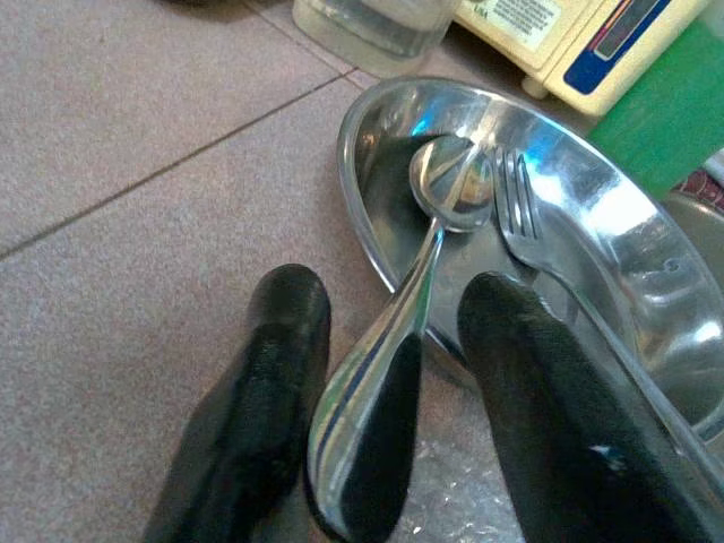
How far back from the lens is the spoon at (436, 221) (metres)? Approx. 0.172 metres.
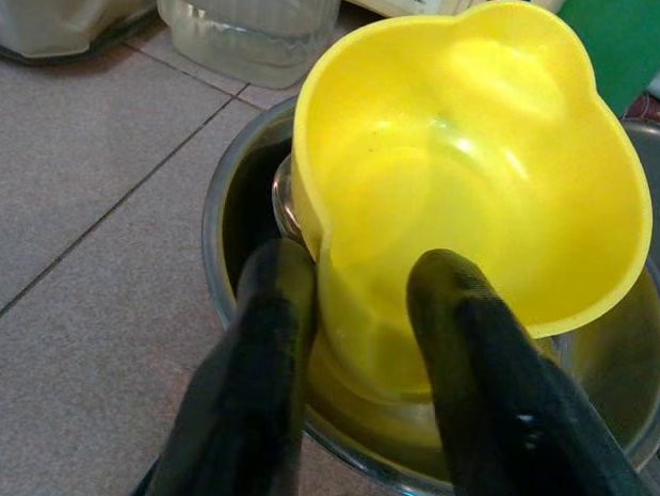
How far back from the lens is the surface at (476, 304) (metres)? Approx. 0.072 metres.
